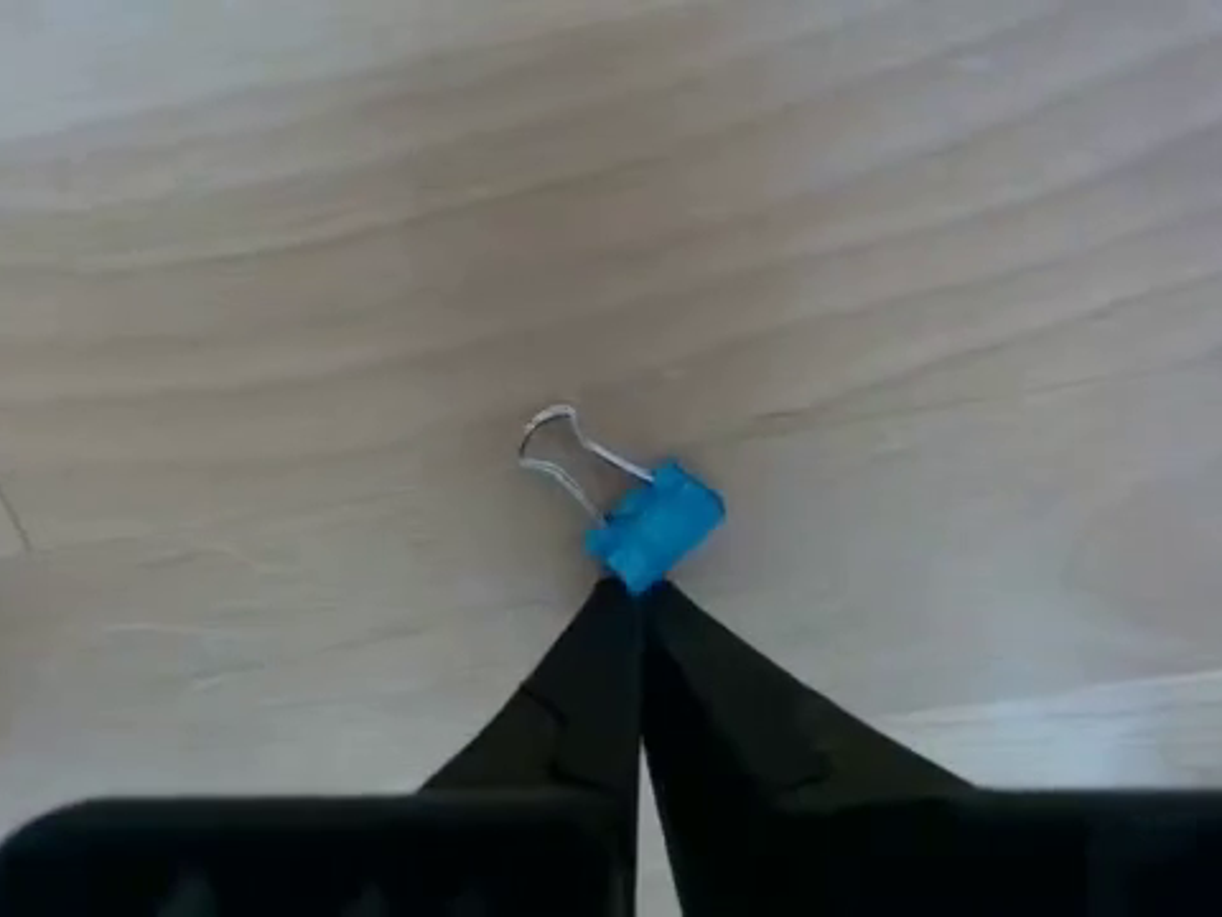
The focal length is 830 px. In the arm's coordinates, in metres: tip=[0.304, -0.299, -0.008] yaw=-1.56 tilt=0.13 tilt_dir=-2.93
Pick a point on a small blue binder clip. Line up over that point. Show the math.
Small blue binder clip: pixel (647, 528)
Where the gripper would land: (627, 610)
Gap right in the image ~ 0.001 m
Gap up in the image ~ 0.017 m
Image right, in the arm's axes = (cos(yaw), sin(yaw)) = (cos(-1.56), sin(-1.56)) = (0.011, -1.000)
Image up, in the arm's axes = (-sin(yaw), cos(yaw)) = (1.000, 0.011)
Move = gap right * image right + gap up * image up = 0.001 * (0.011, -1.000) + 0.017 * (1.000, 0.011) = (0.017, -0.001) m
Target = tip + move = (0.304, -0.299) + (0.017, -0.001) = (0.321, -0.300) m
Distance to move = sqrt(0.017**2 + (-0.001)**2) = 0.017 m
Already lined up (within 0.02 m)? 0.017 < 0.02, so yes
